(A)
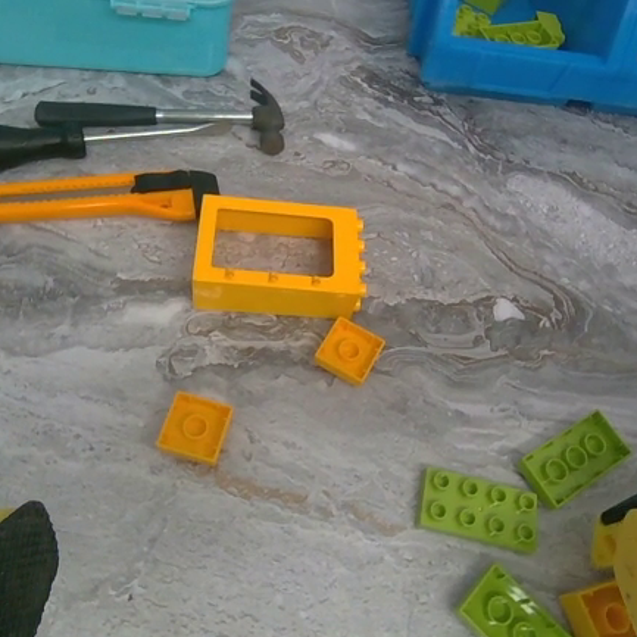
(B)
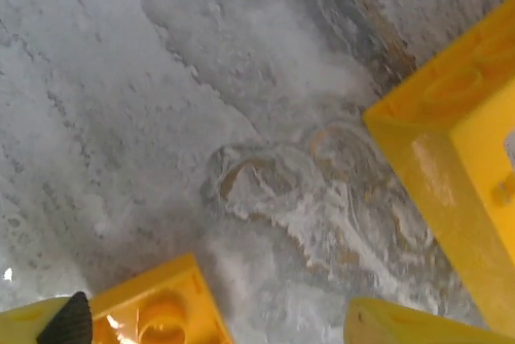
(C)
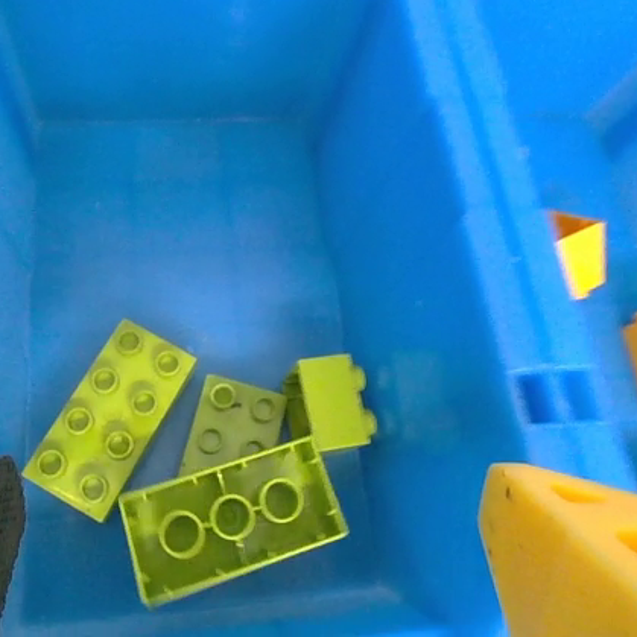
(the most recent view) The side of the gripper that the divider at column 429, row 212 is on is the right.
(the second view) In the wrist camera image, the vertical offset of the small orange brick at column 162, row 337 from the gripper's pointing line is 1.3 cm down.
